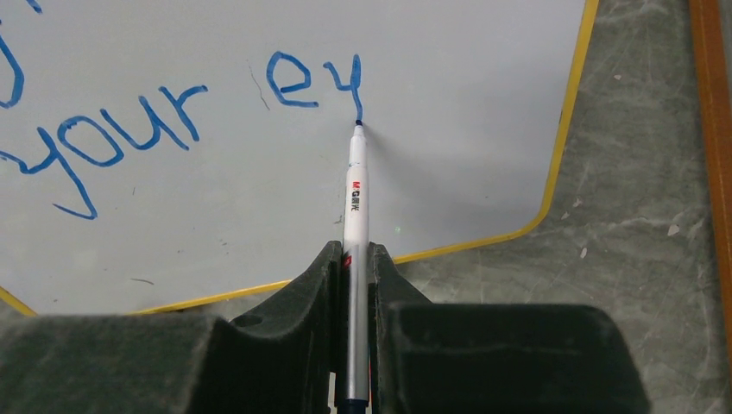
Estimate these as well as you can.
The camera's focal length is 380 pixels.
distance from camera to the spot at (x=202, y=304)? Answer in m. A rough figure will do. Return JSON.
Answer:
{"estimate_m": 0.28}
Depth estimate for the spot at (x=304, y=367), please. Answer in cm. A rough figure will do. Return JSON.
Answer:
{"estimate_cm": 7}
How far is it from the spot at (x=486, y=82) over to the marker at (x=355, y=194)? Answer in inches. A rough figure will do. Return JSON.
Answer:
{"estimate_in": 3}
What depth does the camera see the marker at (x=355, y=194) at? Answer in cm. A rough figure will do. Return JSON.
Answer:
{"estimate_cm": 16}
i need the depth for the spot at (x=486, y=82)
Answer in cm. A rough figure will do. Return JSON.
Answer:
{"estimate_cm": 18}
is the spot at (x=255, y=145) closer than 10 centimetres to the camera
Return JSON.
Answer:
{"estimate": false}
